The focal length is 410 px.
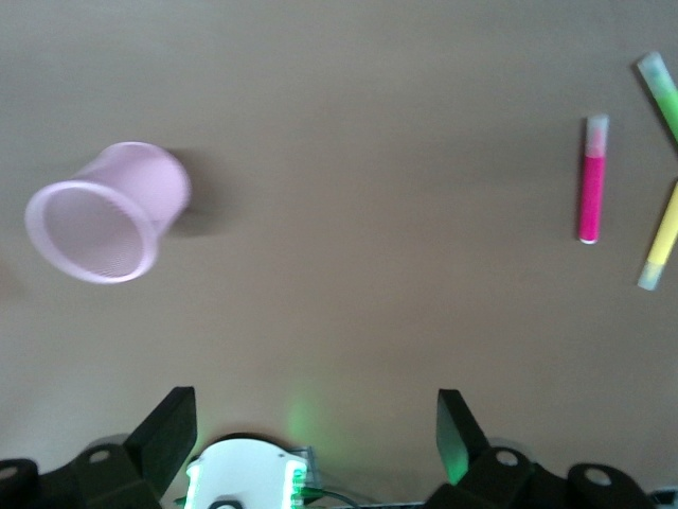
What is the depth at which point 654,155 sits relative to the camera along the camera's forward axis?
384 mm

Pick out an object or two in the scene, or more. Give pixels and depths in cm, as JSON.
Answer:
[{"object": "pink cup", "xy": [104, 212], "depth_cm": 38.9}]

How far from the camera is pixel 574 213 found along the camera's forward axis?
16.42 inches

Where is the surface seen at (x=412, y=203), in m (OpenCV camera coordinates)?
(0.070, -0.056, 0.411)

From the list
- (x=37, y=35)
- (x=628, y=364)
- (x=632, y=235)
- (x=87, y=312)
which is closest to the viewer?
(x=37, y=35)

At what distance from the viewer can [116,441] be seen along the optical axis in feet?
2.08

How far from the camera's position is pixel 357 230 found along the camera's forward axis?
428 millimetres

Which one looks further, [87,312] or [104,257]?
[87,312]

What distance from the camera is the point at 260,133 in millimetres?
372

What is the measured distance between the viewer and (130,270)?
0.34 m

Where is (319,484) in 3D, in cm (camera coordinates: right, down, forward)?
(-3.9, 38.7, 70.3)

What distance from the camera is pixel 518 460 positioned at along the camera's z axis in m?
0.10

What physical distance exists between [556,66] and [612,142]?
0.10m

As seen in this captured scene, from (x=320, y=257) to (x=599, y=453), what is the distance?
1.890ft

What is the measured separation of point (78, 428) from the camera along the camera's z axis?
0.62 meters

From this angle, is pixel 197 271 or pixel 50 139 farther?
pixel 197 271

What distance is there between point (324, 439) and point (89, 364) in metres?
0.35

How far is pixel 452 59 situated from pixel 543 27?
2.89 inches
